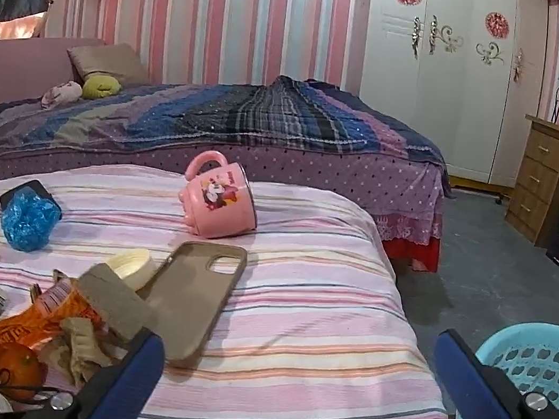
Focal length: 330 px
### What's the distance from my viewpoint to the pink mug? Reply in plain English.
The range from the camera to the pink mug is 327 mm.

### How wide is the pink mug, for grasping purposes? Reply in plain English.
To fit around the pink mug, the fingers should spread 75 mm.

